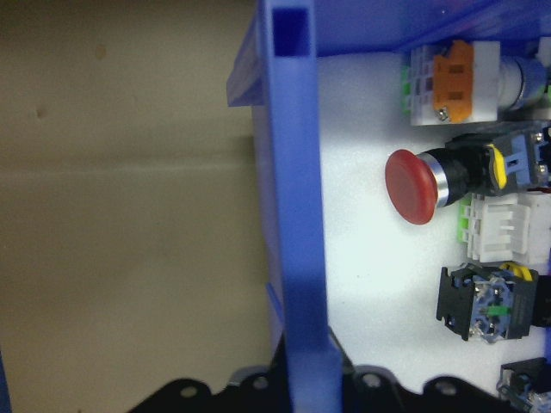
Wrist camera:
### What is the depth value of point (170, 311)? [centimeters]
About 29 cm.

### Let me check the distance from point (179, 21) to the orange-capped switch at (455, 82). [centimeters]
About 18 cm.

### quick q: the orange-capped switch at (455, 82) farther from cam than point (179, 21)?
No.

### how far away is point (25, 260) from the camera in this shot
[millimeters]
About 280 mm.

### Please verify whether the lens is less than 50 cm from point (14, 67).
Yes.

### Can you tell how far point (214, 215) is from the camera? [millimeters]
About 288 mm.

